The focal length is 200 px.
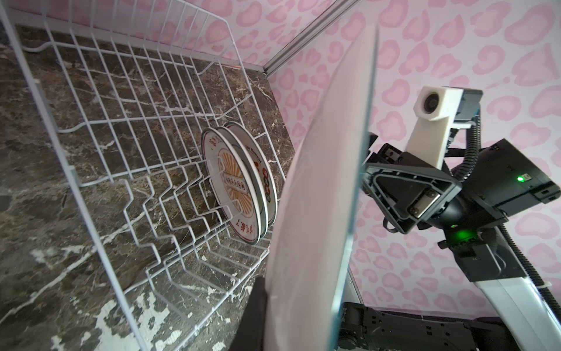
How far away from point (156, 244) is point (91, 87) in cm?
25.7

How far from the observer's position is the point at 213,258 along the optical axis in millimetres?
390

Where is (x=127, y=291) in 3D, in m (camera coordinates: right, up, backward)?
(-0.207, -0.154, -0.277)

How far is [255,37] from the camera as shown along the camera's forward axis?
58.6cm

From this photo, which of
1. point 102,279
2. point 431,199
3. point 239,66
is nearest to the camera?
point 431,199

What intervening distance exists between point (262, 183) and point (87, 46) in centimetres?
36.0

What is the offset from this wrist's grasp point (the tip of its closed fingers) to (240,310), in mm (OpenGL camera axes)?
(-69, -210, -310)

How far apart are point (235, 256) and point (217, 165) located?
0.195 metres

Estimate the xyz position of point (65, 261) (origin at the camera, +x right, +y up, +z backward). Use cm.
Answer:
(-26.0, -10.0, -24.3)

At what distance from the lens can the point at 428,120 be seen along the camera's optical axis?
219 millimetres

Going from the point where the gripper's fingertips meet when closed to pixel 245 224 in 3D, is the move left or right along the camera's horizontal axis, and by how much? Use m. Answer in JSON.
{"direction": "left", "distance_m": 0.052}

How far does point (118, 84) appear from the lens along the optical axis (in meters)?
0.343

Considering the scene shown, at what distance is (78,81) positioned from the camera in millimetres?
302

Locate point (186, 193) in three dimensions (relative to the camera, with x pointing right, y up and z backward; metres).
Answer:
(-0.171, -0.034, -0.384)

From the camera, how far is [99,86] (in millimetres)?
321

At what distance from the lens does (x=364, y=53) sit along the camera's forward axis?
0.068m

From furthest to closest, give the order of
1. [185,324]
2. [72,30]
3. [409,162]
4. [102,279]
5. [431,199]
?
[72,30], [102,279], [409,162], [431,199], [185,324]

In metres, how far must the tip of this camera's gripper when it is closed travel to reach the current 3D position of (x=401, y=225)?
0.173

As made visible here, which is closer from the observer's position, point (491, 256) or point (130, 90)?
point (491, 256)

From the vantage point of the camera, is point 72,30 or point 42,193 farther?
point 72,30

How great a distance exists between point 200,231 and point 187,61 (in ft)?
1.228

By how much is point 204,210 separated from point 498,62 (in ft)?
2.511

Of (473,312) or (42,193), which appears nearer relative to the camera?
(42,193)

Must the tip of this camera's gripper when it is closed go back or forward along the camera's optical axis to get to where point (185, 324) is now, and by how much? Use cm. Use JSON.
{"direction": "back", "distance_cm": 3.1}

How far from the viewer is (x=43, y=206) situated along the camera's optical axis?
0.791ft

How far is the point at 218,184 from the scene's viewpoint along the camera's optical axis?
15.67 inches

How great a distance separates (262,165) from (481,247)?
297 mm
